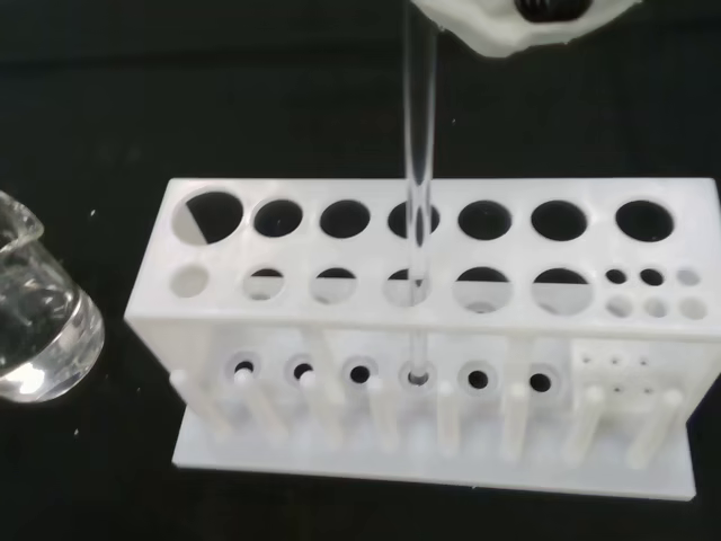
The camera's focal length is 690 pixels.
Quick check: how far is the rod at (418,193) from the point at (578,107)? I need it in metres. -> 0.191 m
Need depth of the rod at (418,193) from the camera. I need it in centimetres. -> 28.6 cm
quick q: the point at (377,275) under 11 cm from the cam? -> No
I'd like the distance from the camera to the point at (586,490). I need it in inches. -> 11.8 in
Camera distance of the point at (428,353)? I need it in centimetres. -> 34.1 cm
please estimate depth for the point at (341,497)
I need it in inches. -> 12.3 in
